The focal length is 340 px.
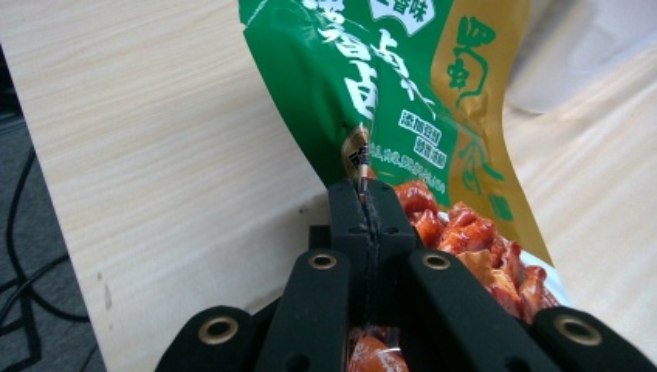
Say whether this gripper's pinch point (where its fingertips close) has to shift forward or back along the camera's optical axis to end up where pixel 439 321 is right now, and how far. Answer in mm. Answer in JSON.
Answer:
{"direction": "back", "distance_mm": 56}

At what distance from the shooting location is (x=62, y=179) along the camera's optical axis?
200mm

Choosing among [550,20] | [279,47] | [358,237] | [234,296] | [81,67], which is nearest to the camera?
[358,237]

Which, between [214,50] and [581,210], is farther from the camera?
[214,50]

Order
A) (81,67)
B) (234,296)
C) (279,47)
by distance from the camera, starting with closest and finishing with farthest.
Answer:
(279,47) < (234,296) < (81,67)

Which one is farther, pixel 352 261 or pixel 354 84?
pixel 354 84

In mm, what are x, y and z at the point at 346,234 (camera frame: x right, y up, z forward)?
(4, -11, 77)

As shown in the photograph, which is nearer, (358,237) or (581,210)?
(358,237)

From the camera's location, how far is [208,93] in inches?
9.59

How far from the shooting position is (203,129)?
227mm

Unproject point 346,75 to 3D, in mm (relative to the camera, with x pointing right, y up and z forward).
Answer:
(6, 37, 113)

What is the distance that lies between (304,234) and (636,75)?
328 mm

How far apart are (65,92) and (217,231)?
0.519 feet

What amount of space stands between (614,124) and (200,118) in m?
0.314

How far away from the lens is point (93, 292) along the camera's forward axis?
16.9 cm

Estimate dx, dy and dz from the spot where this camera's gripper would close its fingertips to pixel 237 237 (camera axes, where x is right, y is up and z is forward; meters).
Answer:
(-0.061, -0.022, 0.077)

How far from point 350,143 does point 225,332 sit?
7.2cm

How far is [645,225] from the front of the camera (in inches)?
8.55

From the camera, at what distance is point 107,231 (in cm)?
18.6

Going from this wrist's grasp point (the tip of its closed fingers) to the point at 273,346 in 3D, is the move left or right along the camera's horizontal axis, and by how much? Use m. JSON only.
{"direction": "left", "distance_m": 0.018}

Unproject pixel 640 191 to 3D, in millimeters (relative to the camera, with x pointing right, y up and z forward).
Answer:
(216, -4, 231)

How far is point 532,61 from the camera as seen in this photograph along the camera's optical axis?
0.224m

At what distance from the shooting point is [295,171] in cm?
21.6

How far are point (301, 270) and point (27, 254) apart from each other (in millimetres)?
1158

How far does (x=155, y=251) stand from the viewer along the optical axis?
182mm

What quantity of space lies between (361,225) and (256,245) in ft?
0.396

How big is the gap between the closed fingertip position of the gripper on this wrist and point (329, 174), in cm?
2.2
